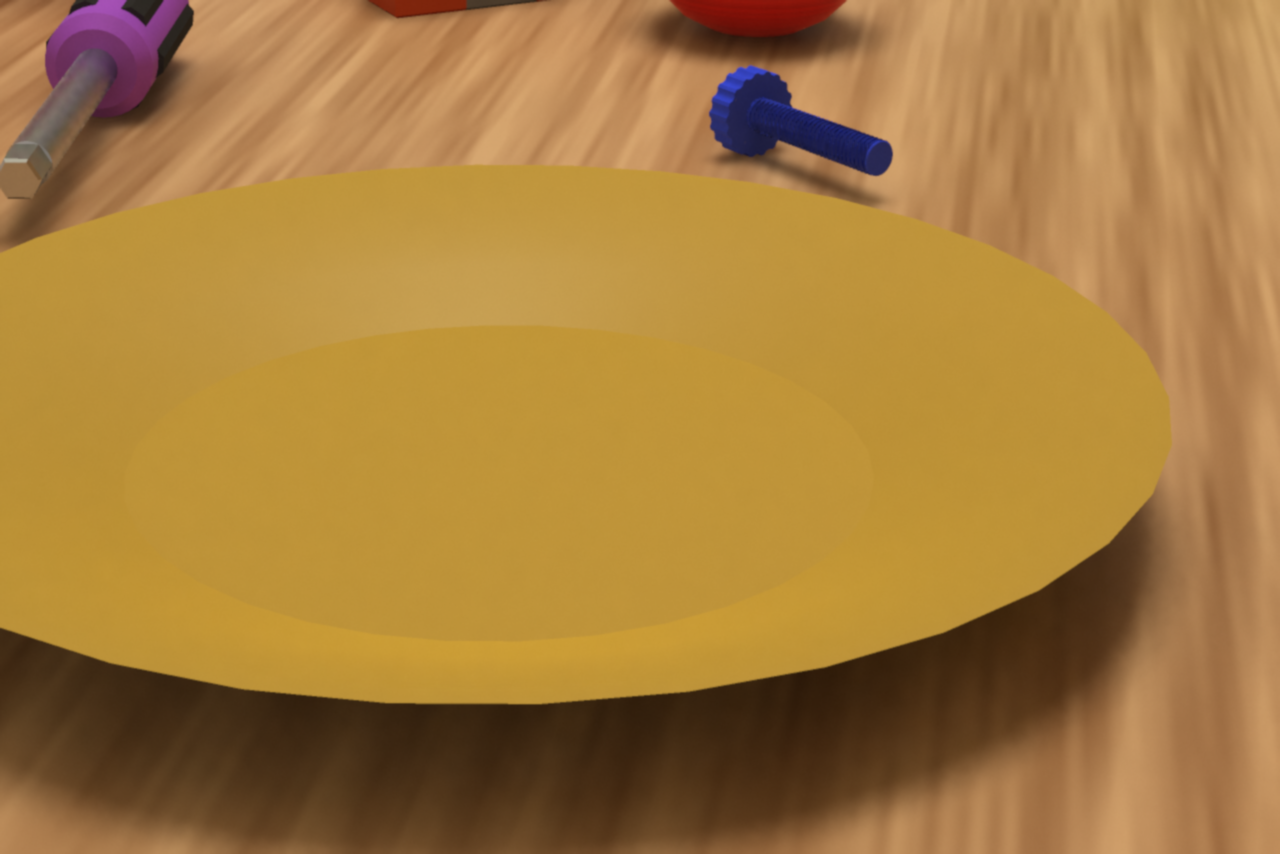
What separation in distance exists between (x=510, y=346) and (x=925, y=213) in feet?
0.390

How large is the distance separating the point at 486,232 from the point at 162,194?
94mm

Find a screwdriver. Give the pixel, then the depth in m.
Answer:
[92, 75], 0.550 m

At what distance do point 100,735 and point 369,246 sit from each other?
0.510 ft

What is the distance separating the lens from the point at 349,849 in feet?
1.004

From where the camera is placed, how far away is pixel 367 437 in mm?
407

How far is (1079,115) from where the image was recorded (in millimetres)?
589

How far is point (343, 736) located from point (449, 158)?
0.804ft

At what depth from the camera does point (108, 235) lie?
451 millimetres

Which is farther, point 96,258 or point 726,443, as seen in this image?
point 96,258

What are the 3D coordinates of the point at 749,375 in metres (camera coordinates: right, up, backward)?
(0.019, 0.009, -0.433)

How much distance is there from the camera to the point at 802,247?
460mm

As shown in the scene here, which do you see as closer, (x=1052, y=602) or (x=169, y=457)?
(x=1052, y=602)

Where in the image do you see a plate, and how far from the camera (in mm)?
(543,433), 410 mm

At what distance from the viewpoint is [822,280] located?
1.480 ft

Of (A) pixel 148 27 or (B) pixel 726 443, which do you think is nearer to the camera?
(B) pixel 726 443

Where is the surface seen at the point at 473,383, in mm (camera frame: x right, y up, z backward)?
(-28, 7, -428)

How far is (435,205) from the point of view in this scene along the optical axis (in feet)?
1.560

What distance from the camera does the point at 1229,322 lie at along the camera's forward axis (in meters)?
0.469
